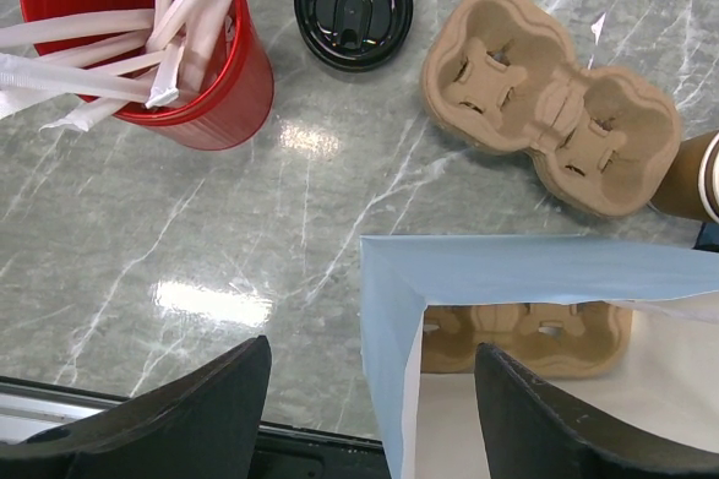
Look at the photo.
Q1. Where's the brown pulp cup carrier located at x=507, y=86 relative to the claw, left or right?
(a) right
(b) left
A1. a

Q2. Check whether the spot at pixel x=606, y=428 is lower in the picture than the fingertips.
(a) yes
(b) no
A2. a

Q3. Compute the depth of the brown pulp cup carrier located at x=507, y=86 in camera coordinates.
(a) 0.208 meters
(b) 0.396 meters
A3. b

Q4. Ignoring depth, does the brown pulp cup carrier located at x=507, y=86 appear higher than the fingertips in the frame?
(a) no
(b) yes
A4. b

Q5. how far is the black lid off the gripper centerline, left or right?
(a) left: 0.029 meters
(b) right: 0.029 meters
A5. a

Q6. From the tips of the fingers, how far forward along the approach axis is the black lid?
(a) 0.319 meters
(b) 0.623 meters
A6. a

